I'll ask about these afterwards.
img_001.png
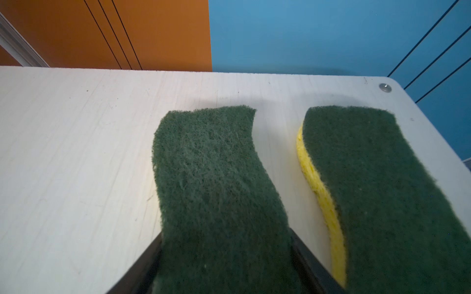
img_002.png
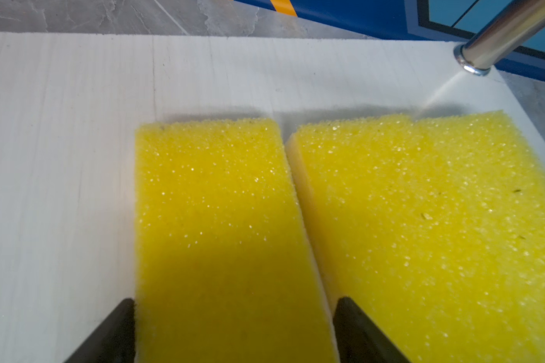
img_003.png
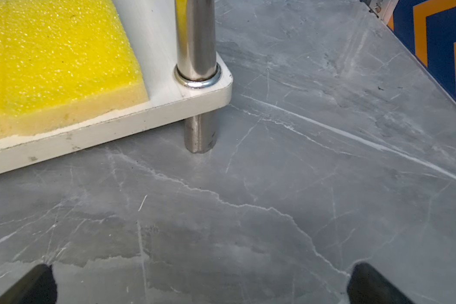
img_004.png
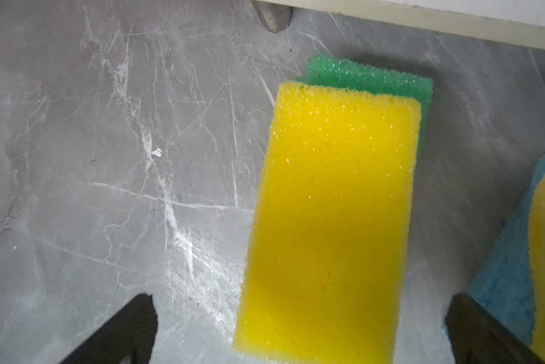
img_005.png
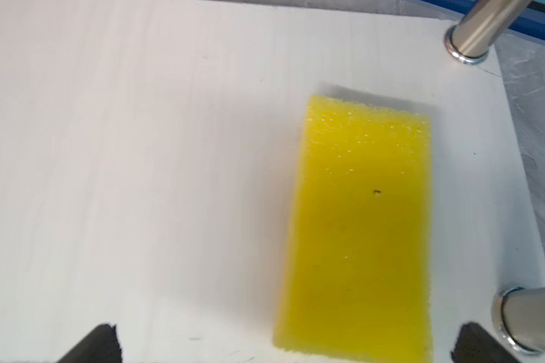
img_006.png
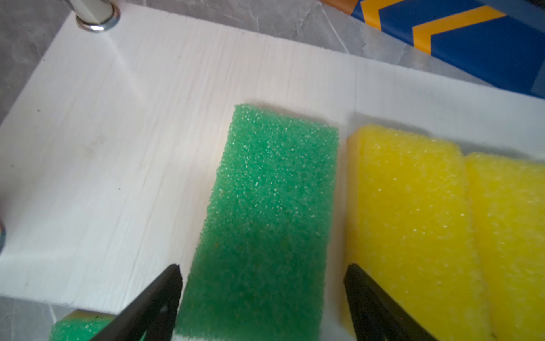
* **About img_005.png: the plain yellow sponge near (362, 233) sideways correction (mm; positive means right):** 34
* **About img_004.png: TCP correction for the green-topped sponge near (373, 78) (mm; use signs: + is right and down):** (39, -43)
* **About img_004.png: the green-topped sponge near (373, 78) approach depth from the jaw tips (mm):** 94
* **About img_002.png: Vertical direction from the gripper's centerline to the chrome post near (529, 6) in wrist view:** up
